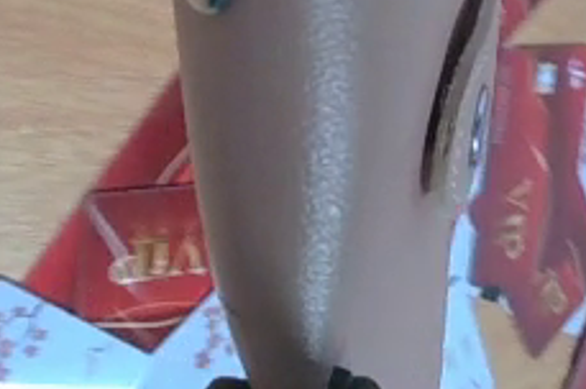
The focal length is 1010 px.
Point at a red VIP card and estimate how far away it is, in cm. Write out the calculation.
Position in the image: (142, 262)
Edge pixels: (143, 190), (143, 346)
Size in pixels = 346 - 190 = 156 px
Real size ≈ 4.4 cm
Depth = focal length × real size / size in pixels = 1010 × 4.4 / 156 = 28.5 cm
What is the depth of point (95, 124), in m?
0.25
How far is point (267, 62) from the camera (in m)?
0.07
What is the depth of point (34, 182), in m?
0.24
